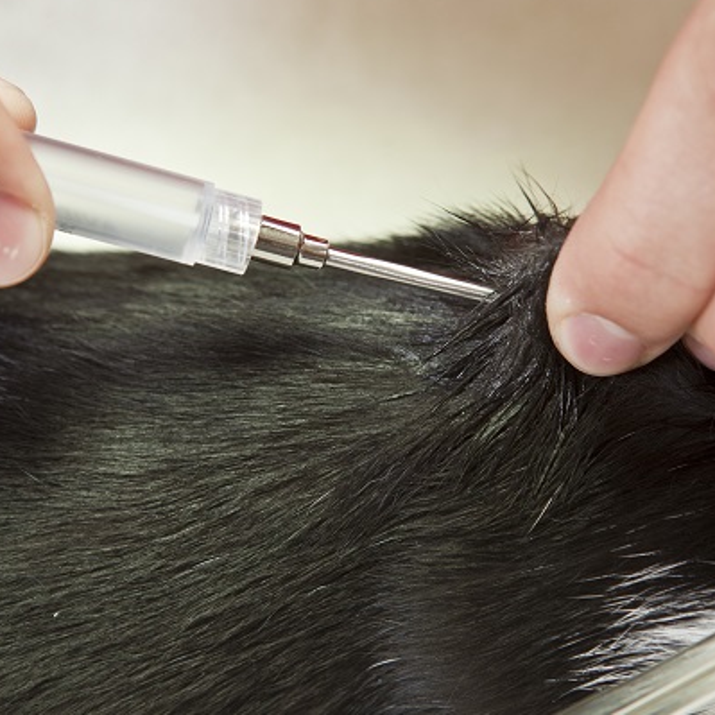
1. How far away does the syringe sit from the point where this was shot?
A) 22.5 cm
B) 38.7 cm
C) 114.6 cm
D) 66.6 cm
A) 22.5 cm
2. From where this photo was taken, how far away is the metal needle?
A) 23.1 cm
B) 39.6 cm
A) 23.1 cm
